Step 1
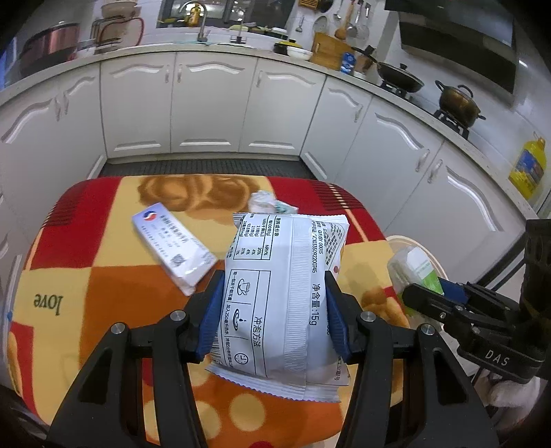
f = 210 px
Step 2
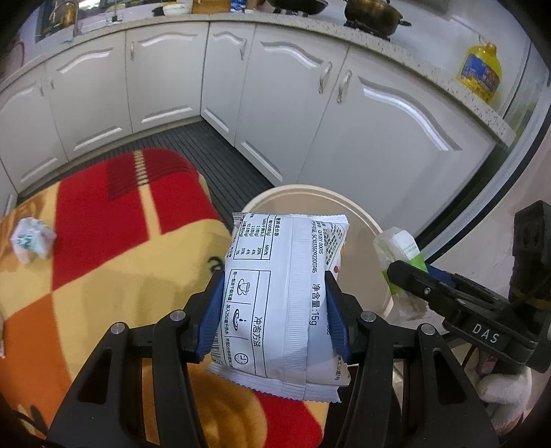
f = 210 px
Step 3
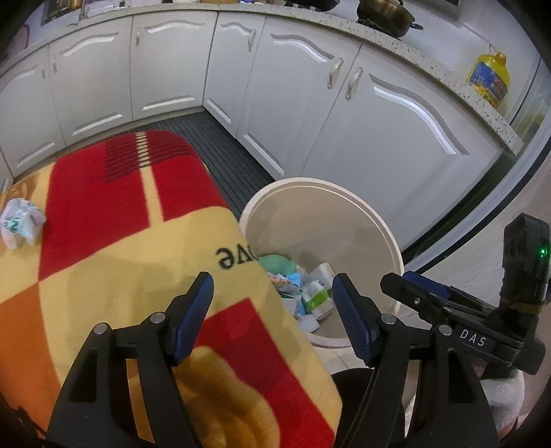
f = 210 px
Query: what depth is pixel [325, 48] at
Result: Looks like 45 cm.
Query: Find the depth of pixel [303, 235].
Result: I'd estimate 45 cm.
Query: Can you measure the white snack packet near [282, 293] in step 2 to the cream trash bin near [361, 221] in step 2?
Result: Best guess: 31 cm.
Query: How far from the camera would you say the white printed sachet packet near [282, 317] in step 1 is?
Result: Somewhere near 9 cm.
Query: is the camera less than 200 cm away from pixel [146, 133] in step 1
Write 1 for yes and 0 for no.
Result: 1
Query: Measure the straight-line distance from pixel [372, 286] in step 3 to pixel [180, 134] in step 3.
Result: approx 116 cm
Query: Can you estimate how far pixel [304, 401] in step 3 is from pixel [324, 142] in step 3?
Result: roughly 66 cm
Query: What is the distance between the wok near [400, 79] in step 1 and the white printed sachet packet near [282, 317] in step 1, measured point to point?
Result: About 134 cm, straight-line.
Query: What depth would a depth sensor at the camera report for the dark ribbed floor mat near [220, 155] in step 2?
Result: About 106 cm.
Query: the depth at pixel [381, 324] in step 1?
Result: Roughly 7 cm.
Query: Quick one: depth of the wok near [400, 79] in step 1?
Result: Maybe 82 cm.
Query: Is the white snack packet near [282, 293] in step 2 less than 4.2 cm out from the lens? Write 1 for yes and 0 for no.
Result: 0
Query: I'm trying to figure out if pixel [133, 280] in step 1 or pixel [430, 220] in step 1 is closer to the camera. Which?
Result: It's pixel [133, 280] in step 1.
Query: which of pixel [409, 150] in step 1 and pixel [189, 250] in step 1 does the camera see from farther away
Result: I think pixel [409, 150] in step 1.
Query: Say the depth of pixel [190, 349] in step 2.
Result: About 6 cm.
